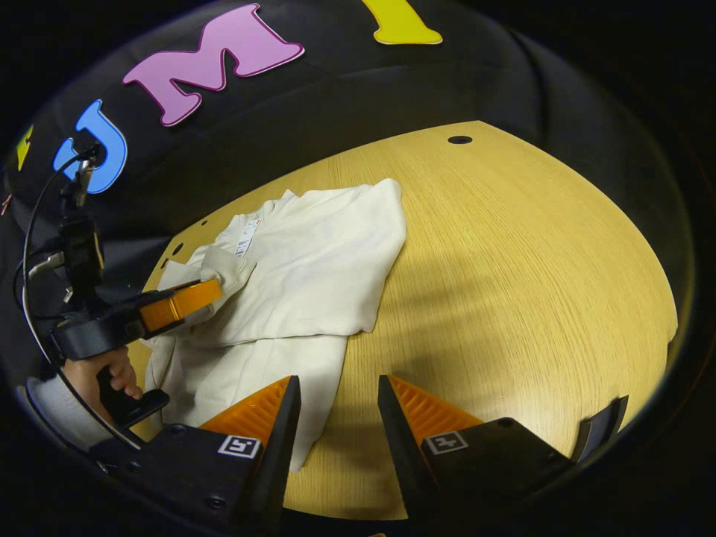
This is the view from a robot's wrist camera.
pixel (142, 193) range from camera: 47.5 centimeters
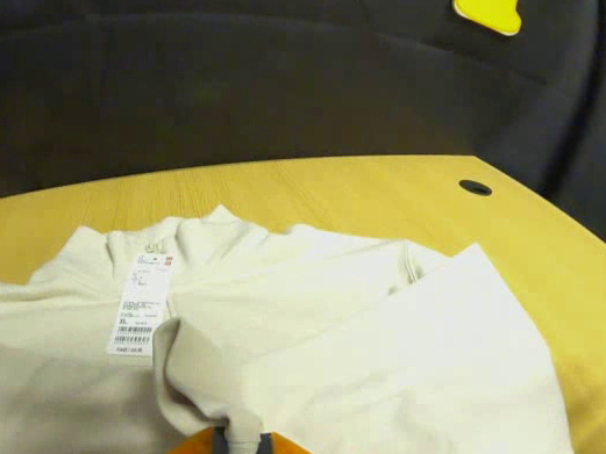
the black cloth wall at (226, 78) range from camera: 40.2 centimeters
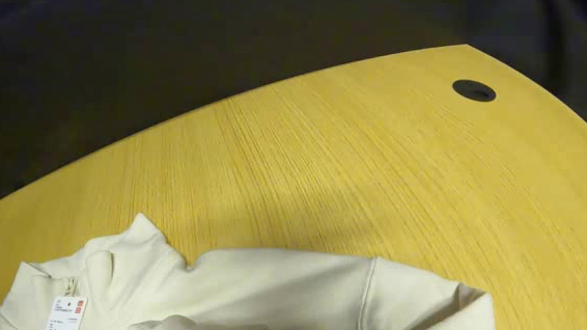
pixel (142, 36) range from camera: 30.5 centimeters
